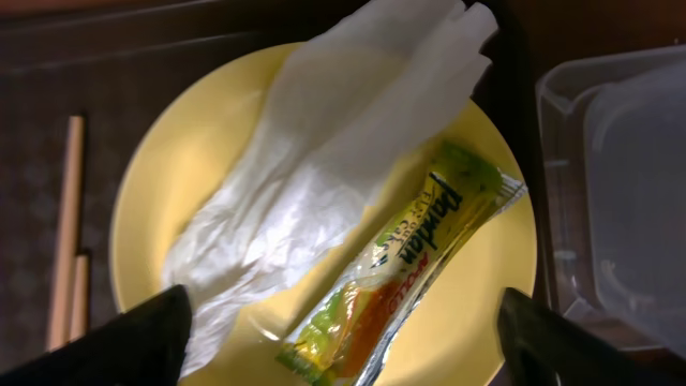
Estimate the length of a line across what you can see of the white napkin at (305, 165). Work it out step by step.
Real size ≈ 6.2 cm
Edge pixels: (259, 123), (360, 215)
Apparent size = sqrt((360 - 259)^2 + (215 - 123)^2) = 137 px
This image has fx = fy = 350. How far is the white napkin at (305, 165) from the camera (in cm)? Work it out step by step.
Depth = focal length * real size / apparent size = 350 * 6.2 / 137 = 15.8 cm
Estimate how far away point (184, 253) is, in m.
0.17
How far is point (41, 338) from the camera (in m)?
0.18
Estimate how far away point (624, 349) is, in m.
0.17
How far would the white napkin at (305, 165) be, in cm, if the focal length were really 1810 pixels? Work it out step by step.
Depth = focal length * real size / apparent size = 1810 * 6.2 / 137 = 81.9 cm
